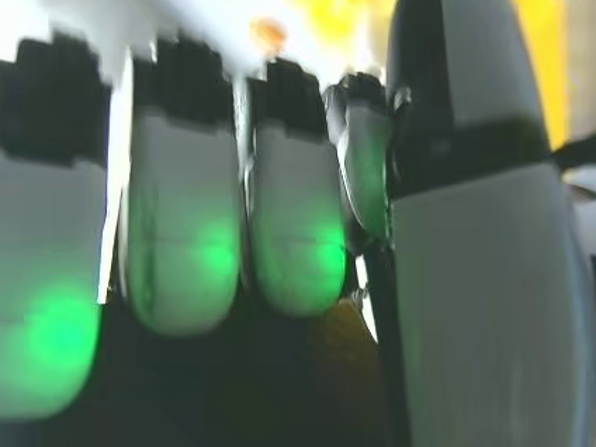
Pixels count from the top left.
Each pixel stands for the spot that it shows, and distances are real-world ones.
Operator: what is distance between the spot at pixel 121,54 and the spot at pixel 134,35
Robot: 2.5 centimetres
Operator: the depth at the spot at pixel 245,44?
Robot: 51.3 centimetres
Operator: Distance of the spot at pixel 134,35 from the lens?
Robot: 48.0 centimetres
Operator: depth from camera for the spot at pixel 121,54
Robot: 47.4 centimetres
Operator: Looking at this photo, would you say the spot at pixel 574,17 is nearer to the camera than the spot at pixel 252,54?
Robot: yes
